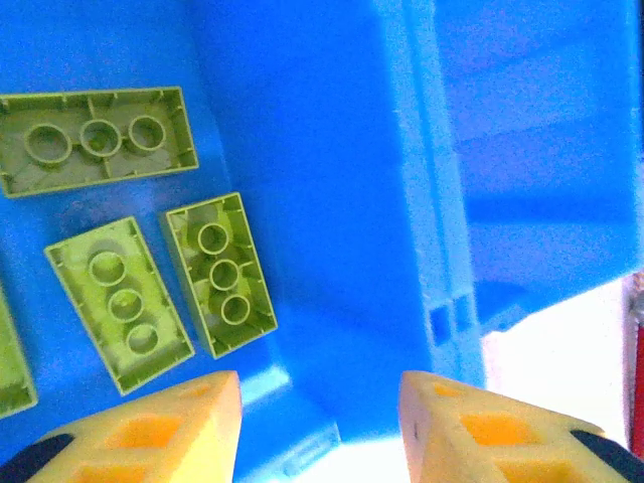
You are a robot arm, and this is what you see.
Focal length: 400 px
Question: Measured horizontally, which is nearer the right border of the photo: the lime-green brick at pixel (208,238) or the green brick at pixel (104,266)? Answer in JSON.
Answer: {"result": "the lime-green brick"}

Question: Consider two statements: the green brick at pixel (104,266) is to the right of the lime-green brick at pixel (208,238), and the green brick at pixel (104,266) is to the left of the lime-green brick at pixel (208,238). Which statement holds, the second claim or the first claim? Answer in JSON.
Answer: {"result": "the second claim"}

